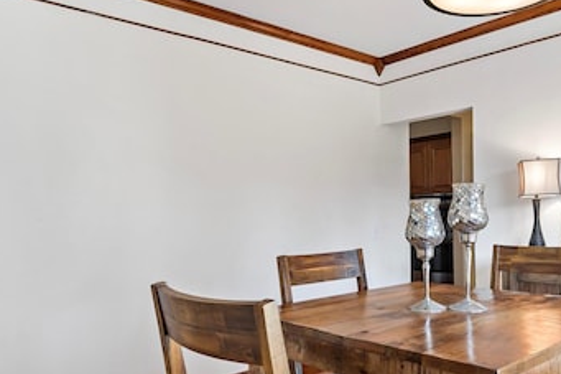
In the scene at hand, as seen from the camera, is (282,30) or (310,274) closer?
(310,274)

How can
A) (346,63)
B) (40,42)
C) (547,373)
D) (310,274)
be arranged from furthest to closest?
(346,63) → (40,42) → (310,274) → (547,373)

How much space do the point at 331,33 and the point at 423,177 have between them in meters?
2.14

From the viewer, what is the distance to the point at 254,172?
3.37 metres

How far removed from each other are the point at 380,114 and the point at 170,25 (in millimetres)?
1916

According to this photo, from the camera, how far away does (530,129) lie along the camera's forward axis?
3.11 meters

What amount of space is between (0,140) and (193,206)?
3.43 ft

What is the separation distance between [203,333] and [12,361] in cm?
193

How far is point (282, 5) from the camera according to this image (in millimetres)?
3136

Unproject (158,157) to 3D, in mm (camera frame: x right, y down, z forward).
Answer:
(-695, -170, 2973)

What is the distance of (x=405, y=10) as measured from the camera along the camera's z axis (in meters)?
3.16

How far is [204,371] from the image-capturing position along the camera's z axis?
10.1 feet

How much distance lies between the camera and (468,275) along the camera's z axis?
4.75 ft

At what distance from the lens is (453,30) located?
136 inches

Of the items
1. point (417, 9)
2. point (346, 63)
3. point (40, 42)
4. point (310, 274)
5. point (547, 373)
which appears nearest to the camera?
point (547, 373)

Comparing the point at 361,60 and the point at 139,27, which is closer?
the point at 139,27

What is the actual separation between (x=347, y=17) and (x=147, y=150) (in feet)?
5.15

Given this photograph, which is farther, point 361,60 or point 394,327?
point 361,60

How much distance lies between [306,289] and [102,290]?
1437 millimetres

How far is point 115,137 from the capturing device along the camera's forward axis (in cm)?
283

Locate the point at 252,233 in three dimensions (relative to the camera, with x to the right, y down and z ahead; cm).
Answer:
(-17, 31, 334)

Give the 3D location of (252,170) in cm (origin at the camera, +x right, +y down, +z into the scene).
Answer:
(-17, -11, 336)

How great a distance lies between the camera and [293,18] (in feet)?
10.9
